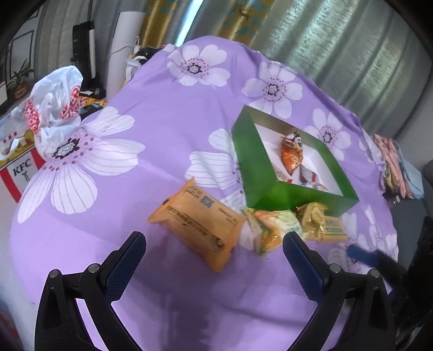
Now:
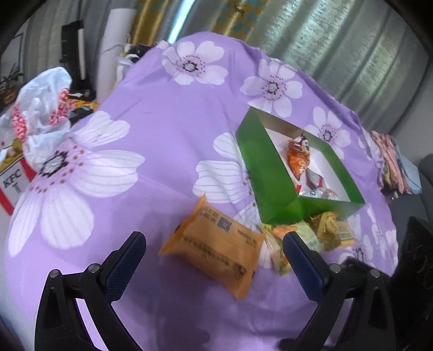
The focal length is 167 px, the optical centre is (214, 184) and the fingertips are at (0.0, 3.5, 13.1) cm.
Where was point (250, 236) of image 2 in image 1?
[231, 215]
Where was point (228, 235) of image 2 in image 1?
[209, 211]
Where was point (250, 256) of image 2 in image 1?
[228, 232]
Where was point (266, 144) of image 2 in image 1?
[254, 138]
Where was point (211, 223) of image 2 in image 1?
[194, 199]
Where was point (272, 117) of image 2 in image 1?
[269, 116]
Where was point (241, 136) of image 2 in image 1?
[235, 132]
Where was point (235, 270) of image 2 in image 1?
[212, 242]
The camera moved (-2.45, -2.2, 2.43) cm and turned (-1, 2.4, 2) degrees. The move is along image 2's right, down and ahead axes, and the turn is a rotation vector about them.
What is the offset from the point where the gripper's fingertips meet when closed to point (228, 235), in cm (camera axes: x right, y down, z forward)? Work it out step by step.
Same point in image 1: (209, 211)
Lens distortion: small
Without the rotation = (209, 211) rotated by (1, -2.4, -2) degrees = (203, 208)
Disparity in y = 208 − 235 = -27 px
Pixels from centre = 208 − 184 = 24 px
Depth = (focal length × move down − pixels from centre × move ahead) / disparity = (167 × (-2.2) − 24 × 2.43) / (-27) = (-367.4 − 58.32) / (-27) = -425.72 / (-27) = 15.8 cm
Right of the camera ≈ 1.4 cm
Down from the camera ≈ 5.0 cm
Offset = (right, down, depth) − fingertips = (1.4, 5.0, 15.8) − (0.0, 3.5, 13.1) = (1.4, 1.5, 2.7) cm
Would closing now pinch that exact spot? no
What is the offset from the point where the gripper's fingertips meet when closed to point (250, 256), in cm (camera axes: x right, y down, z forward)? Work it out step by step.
Same point in image 1: (228, 232)
Lens distortion: too large to triangulate
Depth ≈ 14.8 cm
Right of the camera ≈ 3.4 cm
Down from the camera ≈ 6.9 cm
Offset = (right, down, depth) − fingertips = (3.4, 6.9, 14.8) − (0.0, 3.5, 13.1) = (3.4, 3.4, 1.7) cm
Would closing now pinch that exact spot? no
